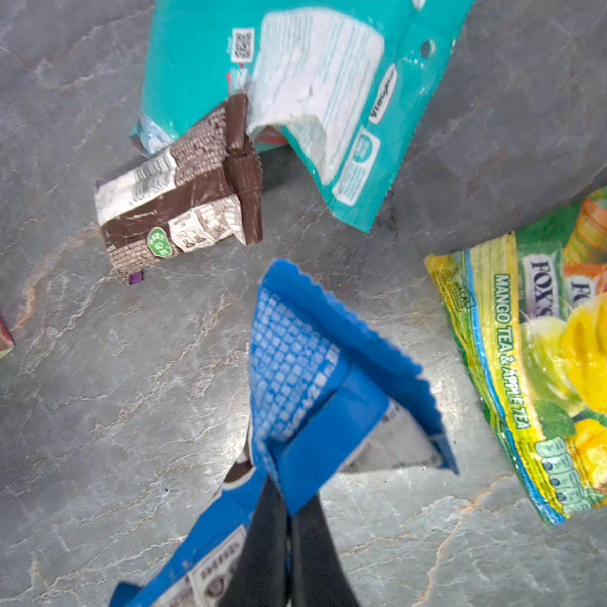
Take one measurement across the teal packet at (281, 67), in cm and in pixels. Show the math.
Physical size ≈ 14.1 cm
Edge pixels: (151, 22), (422, 117)
Size in pixels = √((422 − 151)² + (117 − 22)²) = 287 px
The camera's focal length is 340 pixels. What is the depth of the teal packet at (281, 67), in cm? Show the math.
Depth = focal length × physical size ÷ size in pixels = 340 × 14.1 ÷ 287 = 16.7 cm
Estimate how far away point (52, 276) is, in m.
0.234
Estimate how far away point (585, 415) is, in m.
0.151
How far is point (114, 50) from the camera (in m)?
0.208
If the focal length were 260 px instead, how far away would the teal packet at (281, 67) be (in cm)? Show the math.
Depth = focal length × physical size ÷ size in pixels = 260 × 14.1 ÷ 287 = 12.8 cm
